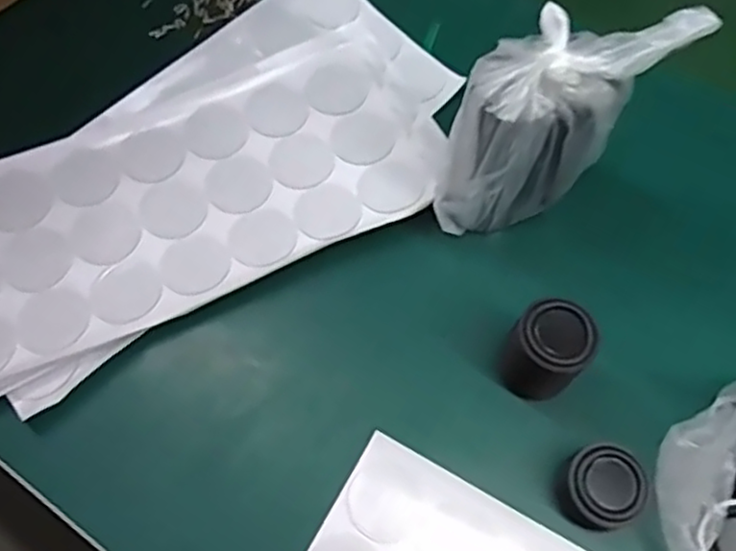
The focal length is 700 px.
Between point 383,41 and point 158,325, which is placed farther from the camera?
point 383,41

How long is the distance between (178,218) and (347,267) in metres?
0.105

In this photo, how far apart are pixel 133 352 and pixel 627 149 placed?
0.350 m

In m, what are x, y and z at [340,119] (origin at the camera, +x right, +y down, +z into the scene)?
(-0.018, -0.100, 0.451)

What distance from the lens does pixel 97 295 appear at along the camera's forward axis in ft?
1.306

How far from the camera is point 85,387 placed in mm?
374

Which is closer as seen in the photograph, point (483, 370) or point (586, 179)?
point (483, 370)

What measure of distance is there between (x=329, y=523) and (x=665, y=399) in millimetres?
194

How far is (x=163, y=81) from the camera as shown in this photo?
45.2 centimetres

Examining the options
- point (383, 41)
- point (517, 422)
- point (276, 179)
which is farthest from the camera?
point (383, 41)

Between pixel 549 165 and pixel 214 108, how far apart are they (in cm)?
21.4

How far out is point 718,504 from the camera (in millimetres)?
343

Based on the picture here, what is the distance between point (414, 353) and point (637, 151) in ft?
0.753

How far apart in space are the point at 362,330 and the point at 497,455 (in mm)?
99

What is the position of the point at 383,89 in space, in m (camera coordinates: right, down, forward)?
(0.010, -0.122, 0.461)

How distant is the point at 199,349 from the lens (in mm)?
385

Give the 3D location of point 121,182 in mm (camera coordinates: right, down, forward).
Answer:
(-149, -56, 424)

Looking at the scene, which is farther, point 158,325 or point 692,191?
point 692,191

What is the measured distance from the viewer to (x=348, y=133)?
1.463 feet

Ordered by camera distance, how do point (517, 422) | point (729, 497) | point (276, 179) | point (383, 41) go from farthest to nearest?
point (383, 41), point (276, 179), point (517, 422), point (729, 497)

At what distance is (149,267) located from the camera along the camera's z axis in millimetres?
404

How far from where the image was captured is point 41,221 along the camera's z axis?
0.416m

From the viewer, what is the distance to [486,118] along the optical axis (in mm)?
336
